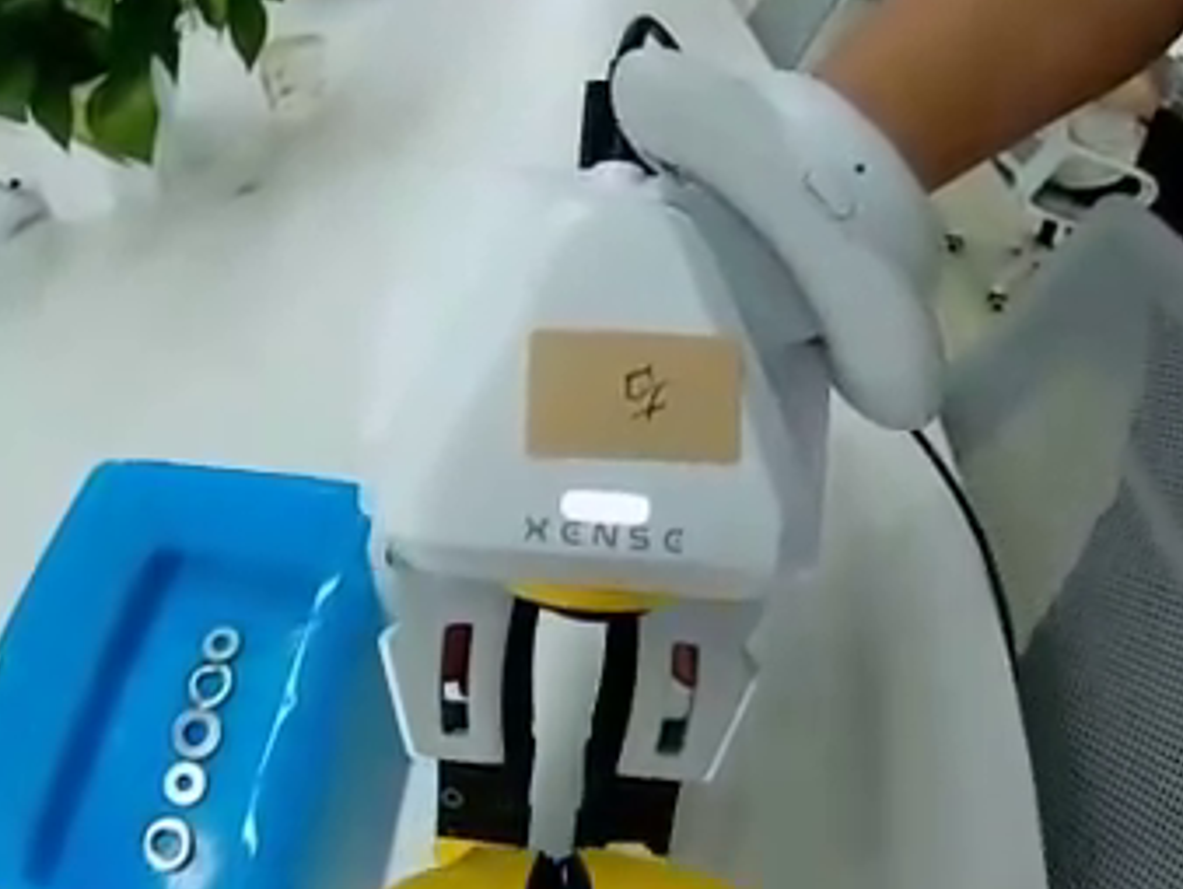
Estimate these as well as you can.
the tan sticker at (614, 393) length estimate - 0.025m
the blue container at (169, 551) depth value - 0.279m
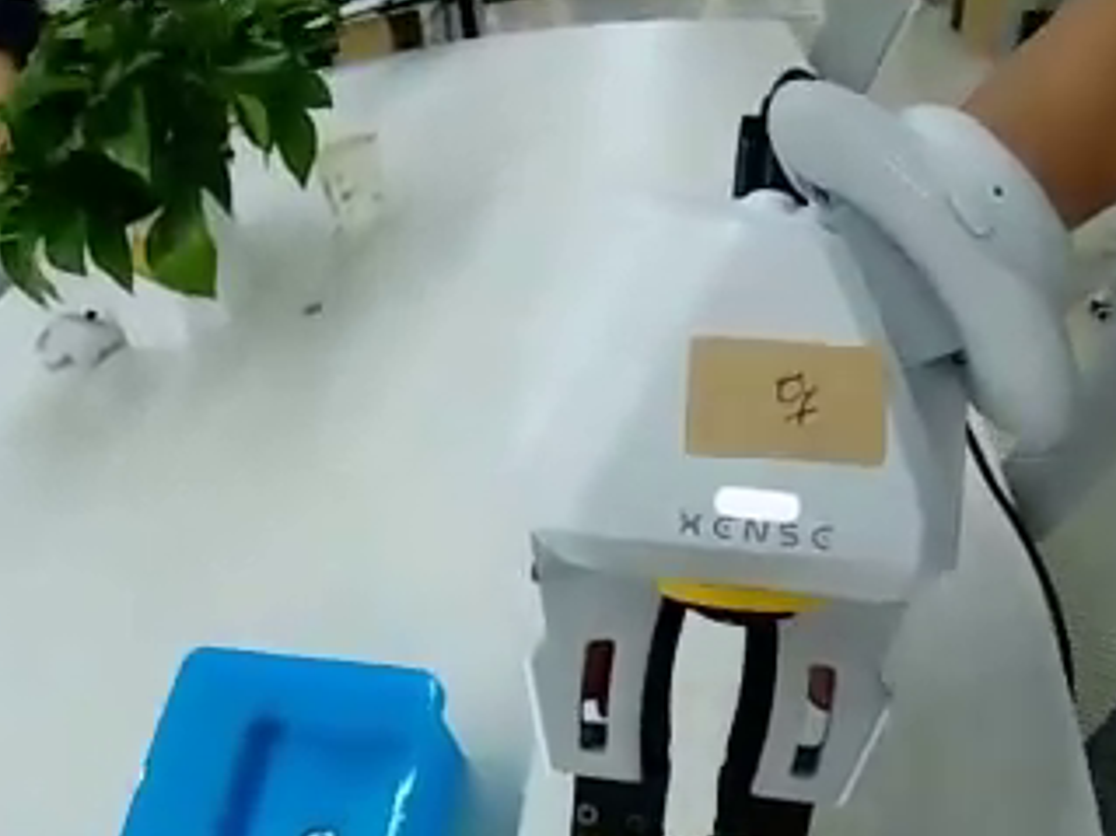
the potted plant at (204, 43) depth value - 0.353m
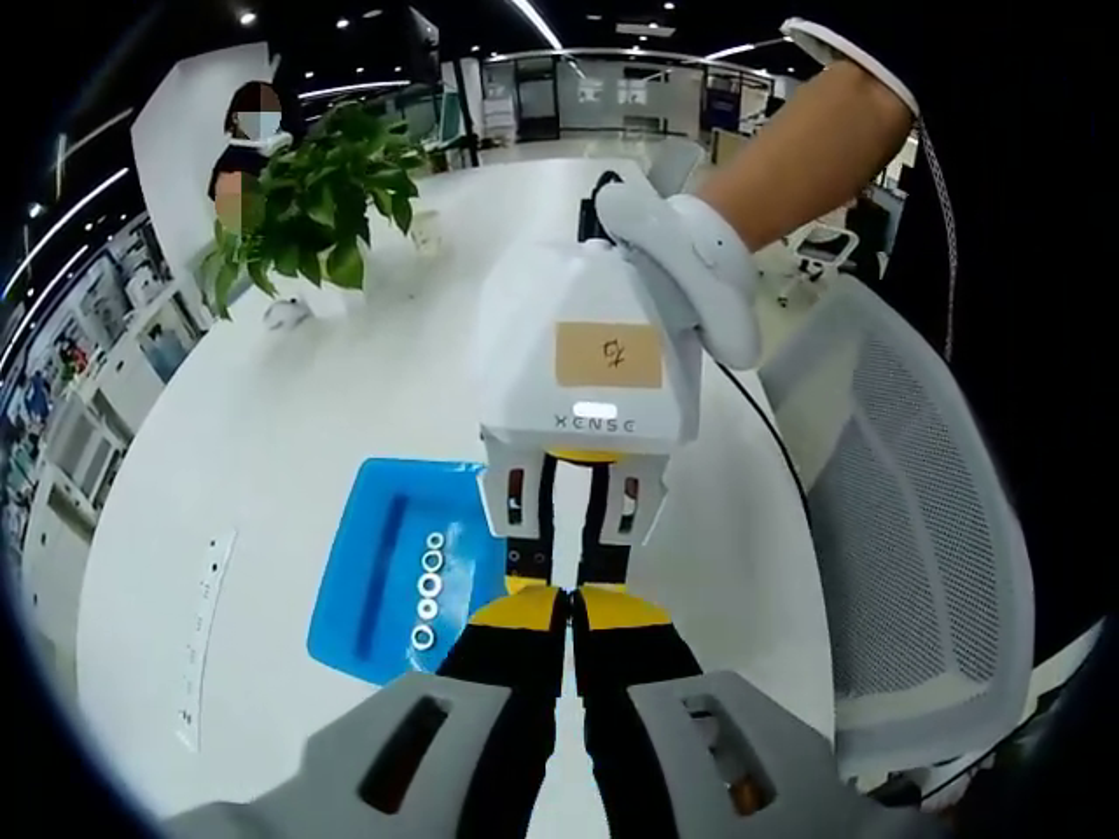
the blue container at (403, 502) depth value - 0.294m
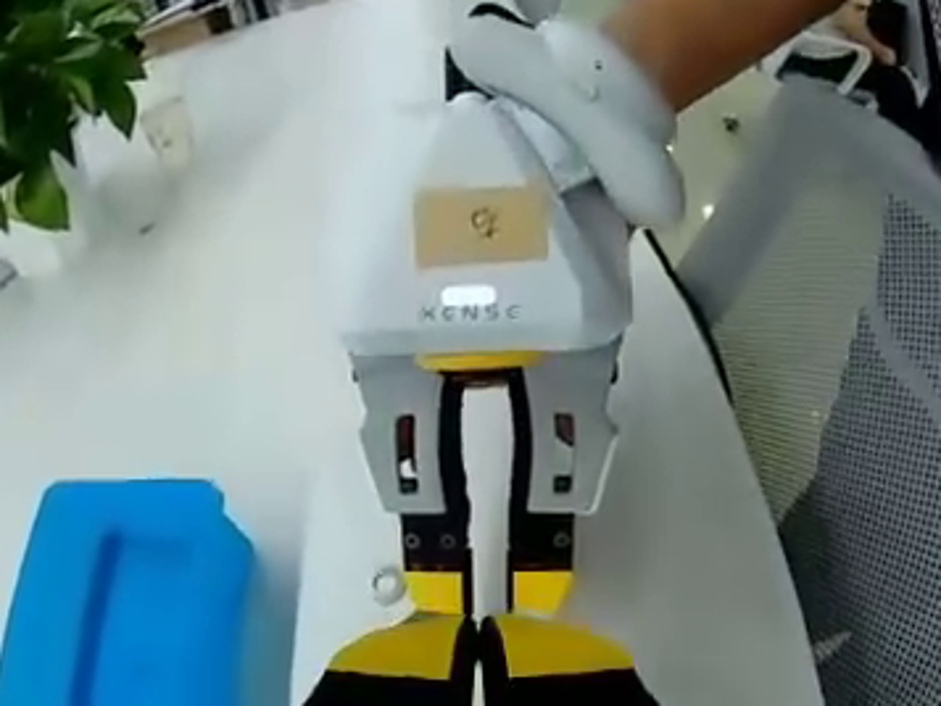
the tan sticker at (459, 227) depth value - 0.101m
